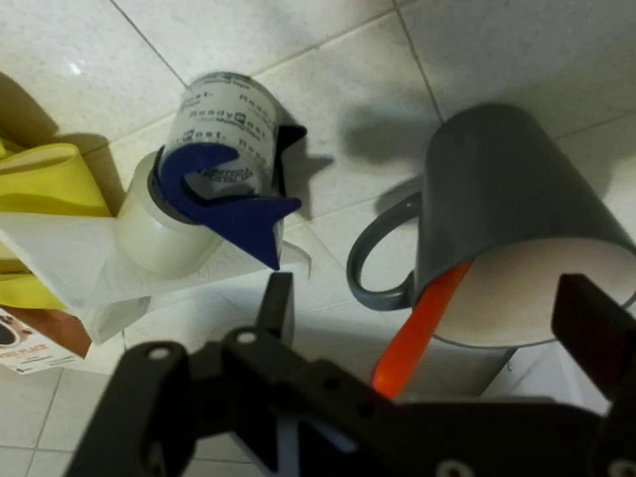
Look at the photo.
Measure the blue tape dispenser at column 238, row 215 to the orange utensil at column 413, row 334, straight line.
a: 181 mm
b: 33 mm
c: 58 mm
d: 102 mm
d
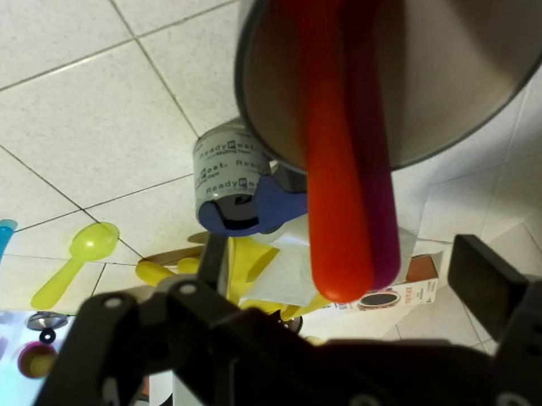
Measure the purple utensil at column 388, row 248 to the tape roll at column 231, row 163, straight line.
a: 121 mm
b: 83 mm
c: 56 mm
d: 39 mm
a
